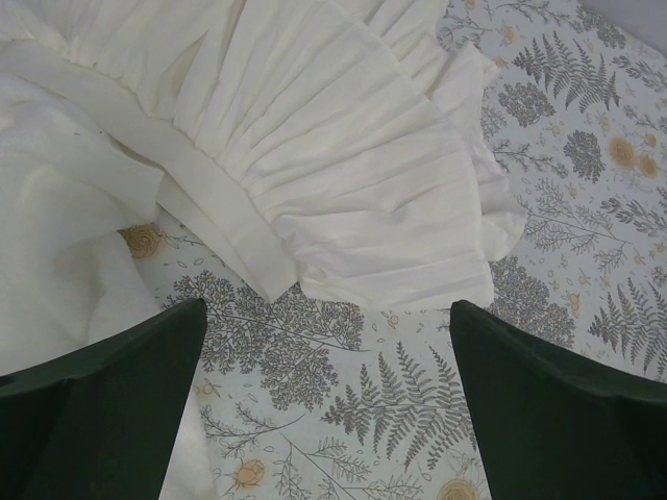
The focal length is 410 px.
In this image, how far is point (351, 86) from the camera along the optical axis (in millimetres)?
333

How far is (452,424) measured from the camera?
1.121 feet

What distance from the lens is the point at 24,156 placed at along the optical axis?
23.0 cm

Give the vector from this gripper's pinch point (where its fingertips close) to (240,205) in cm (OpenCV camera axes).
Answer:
(-6.6, -5.5, 14.5)

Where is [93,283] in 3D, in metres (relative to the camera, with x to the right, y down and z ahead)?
(-0.153, 0.018, 0.253)

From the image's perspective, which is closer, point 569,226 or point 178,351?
point 178,351

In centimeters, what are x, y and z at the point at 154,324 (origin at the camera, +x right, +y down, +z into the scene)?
(-5.2, 2.0, 11.5)

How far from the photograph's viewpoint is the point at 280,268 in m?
0.297

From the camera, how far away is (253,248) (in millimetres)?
297

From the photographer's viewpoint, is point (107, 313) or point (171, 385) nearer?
point (171, 385)

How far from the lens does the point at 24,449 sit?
0.208 ft

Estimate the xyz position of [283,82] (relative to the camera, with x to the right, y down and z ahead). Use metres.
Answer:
(-0.041, -0.135, 0.315)

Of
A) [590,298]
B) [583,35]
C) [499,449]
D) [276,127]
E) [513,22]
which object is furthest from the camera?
[583,35]

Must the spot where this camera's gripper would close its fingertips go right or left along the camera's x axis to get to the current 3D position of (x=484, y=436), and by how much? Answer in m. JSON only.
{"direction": "right", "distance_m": 0.047}

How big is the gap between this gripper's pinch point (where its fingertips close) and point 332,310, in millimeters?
182

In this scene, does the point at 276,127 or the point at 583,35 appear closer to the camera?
the point at 276,127

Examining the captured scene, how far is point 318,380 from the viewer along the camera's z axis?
315 millimetres

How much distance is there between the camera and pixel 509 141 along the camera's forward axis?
421mm

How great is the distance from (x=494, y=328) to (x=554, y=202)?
0.373m

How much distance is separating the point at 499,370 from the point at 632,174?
0.491 m

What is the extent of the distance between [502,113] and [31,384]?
458mm

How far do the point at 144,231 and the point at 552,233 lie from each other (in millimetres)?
384

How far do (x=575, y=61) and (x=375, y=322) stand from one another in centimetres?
40.7

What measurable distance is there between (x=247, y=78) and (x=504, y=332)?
0.269 m

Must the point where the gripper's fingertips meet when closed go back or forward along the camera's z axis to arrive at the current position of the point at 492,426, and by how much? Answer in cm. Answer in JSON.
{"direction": "back", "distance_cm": 3.9}

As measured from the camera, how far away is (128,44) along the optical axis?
273mm

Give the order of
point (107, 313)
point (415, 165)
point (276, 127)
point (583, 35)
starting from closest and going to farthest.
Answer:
1. point (107, 313)
2. point (276, 127)
3. point (415, 165)
4. point (583, 35)
